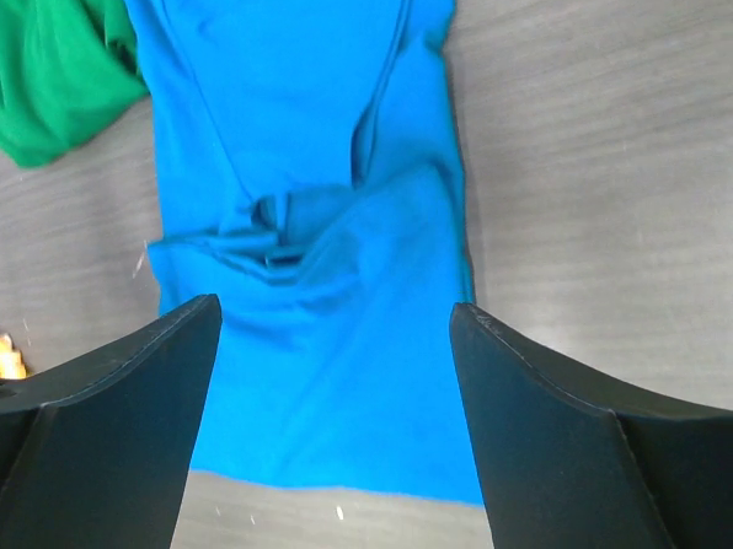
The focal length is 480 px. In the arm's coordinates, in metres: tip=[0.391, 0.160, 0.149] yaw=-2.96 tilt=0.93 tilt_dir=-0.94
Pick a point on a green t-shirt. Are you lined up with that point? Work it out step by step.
Green t-shirt: at (39, 33)
Where the gripper would land if lowered straight down: (443, 277)
Error right in the image ≈ -0.288 m
Error up in the image ≈ 0.159 m
Image right, in the arm's axes = (cos(yaw), sin(yaw)) = (cos(-2.96), sin(-2.96)) = (-0.984, -0.181)
Image up, in the arm's axes = (-sin(yaw), cos(yaw)) = (0.181, -0.984)
Move = error right * image right + error up * image up = -0.288 * (-0.984, -0.181) + 0.159 * (0.181, -0.984) = (0.312, -0.104) m
Target = tip + move = (0.391, 0.160) + (0.312, -0.104) = (0.703, 0.056) m
Length of the move = sqrt(0.312^2 + (-0.104)^2) = 0.329 m
Lined up (within 0.02 m)? 0.329 >= 0.02, so no
